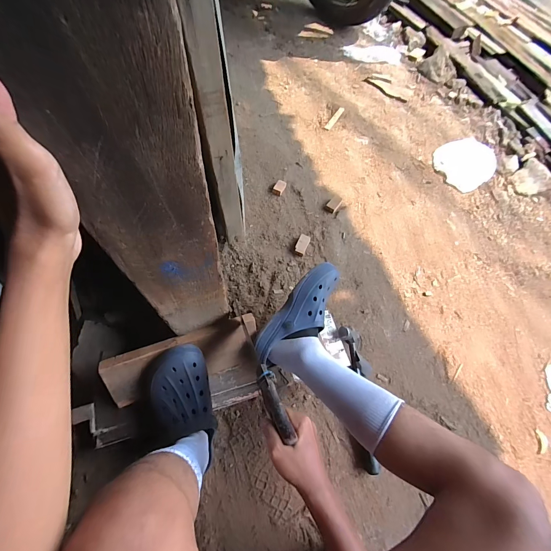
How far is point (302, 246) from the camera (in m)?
0.898
